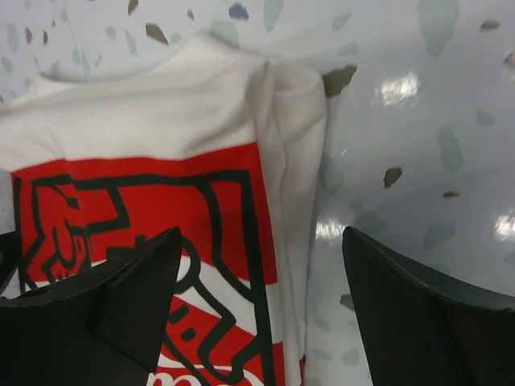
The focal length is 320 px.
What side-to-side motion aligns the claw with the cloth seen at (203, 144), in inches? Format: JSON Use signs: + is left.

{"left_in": 1.0}

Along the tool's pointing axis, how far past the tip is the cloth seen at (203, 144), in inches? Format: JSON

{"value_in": 0.8}

